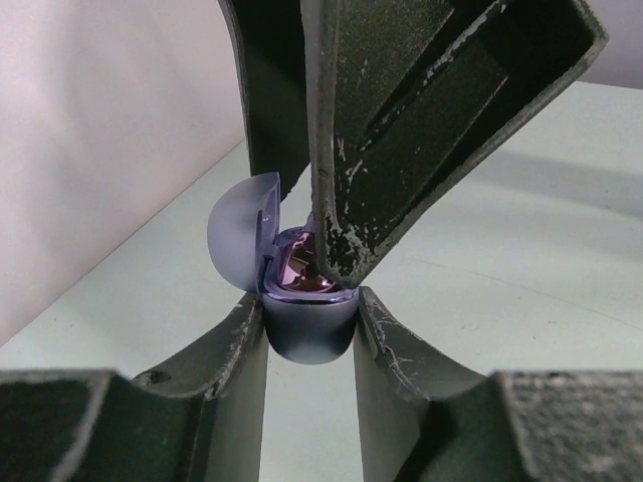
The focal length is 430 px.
In this picture, how far from the camera is point (206,434)? Report lengths in centimetres. Digits only.
=> 6.6
From the camera's point of view, is point (360,220) or point (29,308) farther away?
=> point (29,308)
For this image, is the camera closer to point (382,380) or not, when compared with point (548,139)? Return a boolean.
=> true
what depth is point (201,98) at
Report lengths in centimetres. Digits only.
=> 63.9
